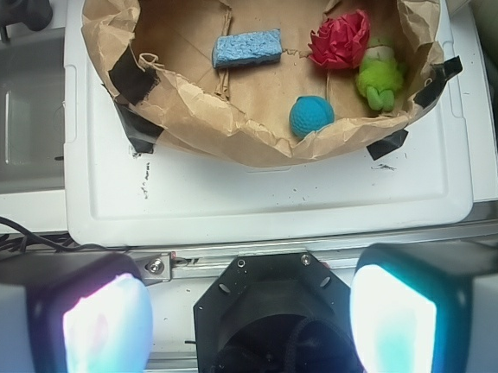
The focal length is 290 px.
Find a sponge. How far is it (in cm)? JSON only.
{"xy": [248, 49], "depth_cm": 26.7}
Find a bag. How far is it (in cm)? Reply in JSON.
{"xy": [219, 128], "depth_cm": 16.5}
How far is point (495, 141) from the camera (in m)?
0.28
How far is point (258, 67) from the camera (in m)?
0.29
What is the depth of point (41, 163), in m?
0.30
